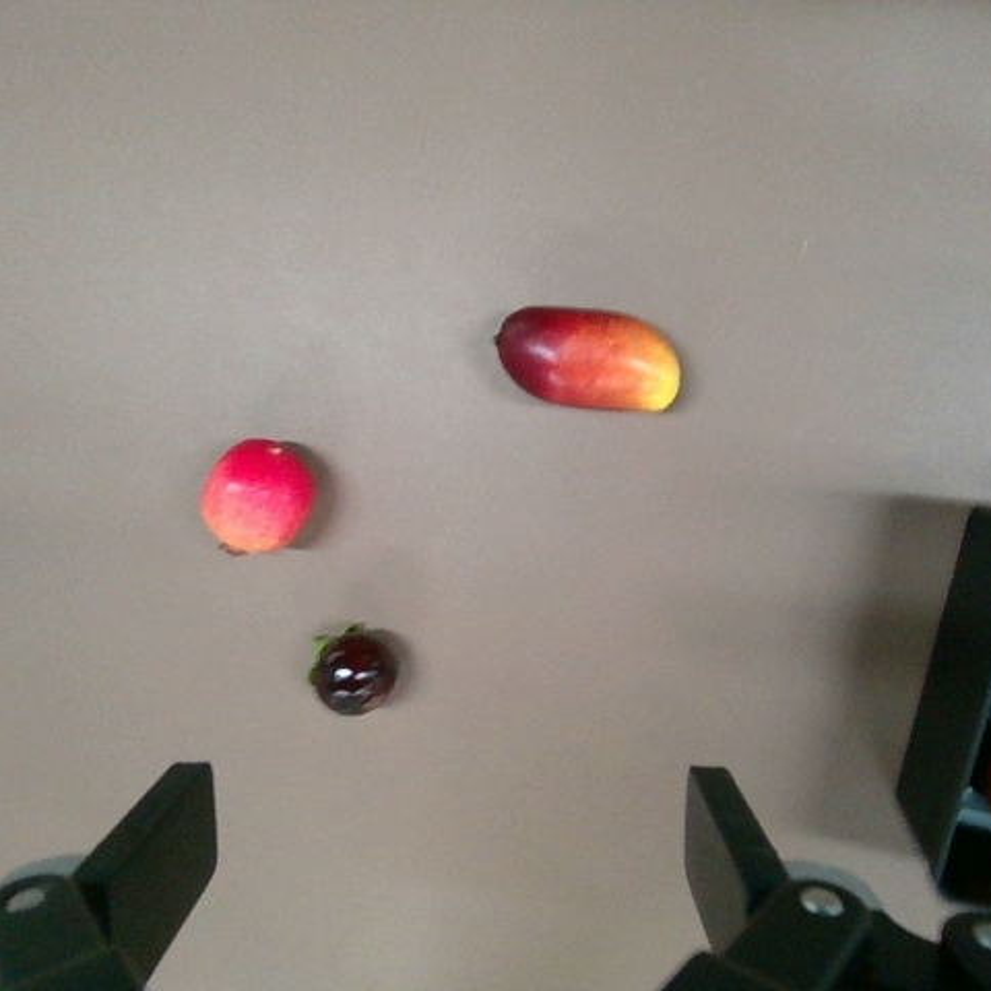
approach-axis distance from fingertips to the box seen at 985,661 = 29.1 centimeters
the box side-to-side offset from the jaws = right: 29.0 centimeters
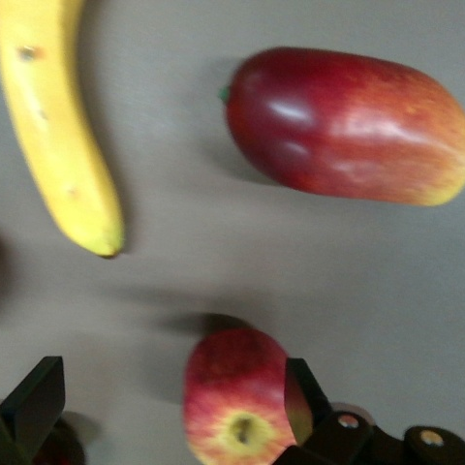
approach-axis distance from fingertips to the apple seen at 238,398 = 1.6 centimeters
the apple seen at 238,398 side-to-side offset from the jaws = right: 3.0 centimeters
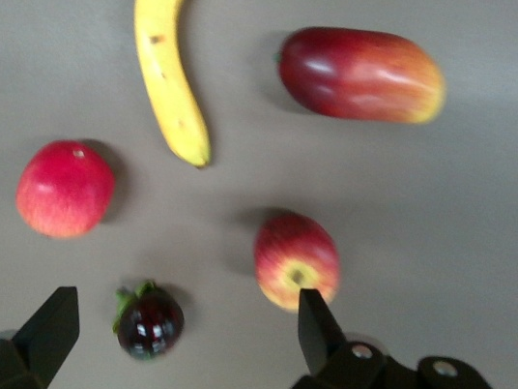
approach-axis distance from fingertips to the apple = 11.5 centimeters
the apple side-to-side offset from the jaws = right: 7.4 centimeters
